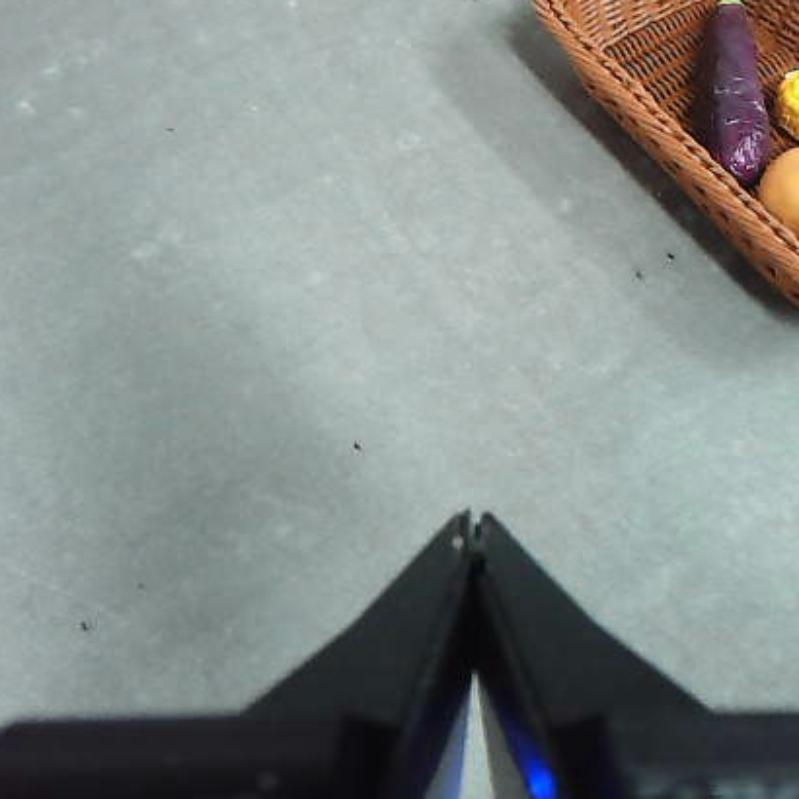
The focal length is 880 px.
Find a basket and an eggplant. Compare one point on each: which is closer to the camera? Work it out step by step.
Basket: at (628, 2), depth ≈ 57.7 cm
Eggplant: at (733, 98), depth ≈ 51.7 cm
Depths: 51.7 < 57.7
Closer to the camera: eggplant
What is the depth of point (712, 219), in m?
0.53
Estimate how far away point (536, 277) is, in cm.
50.9
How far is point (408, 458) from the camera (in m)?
0.45
